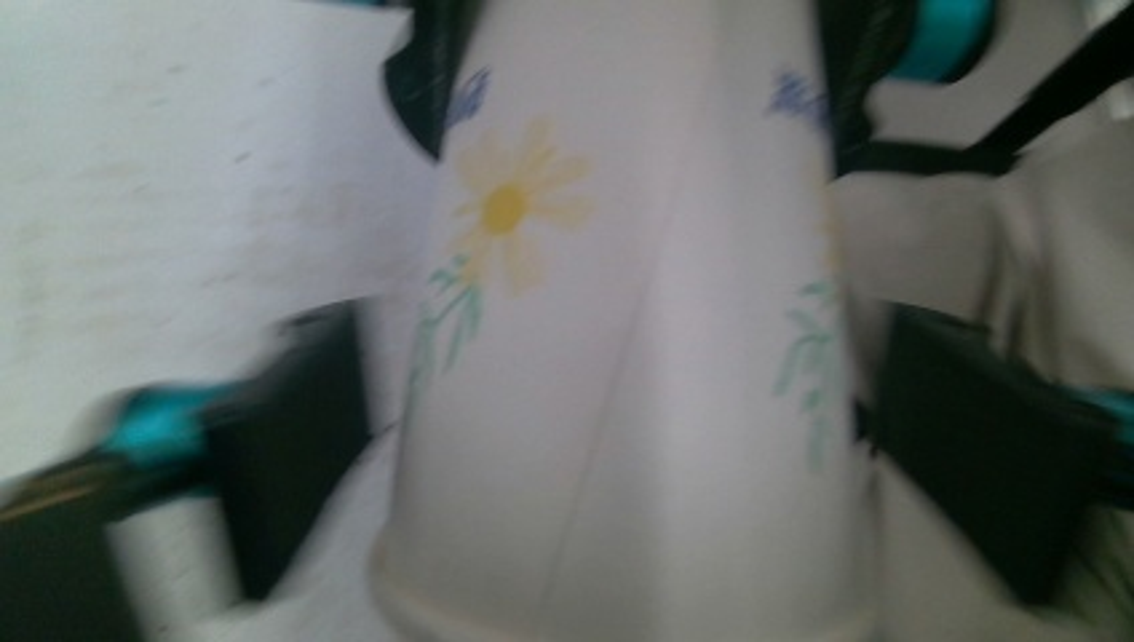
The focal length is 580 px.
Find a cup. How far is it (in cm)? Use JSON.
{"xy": [616, 335], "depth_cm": 5.4}
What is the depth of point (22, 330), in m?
0.19
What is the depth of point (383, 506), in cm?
18.8
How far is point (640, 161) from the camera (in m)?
0.06
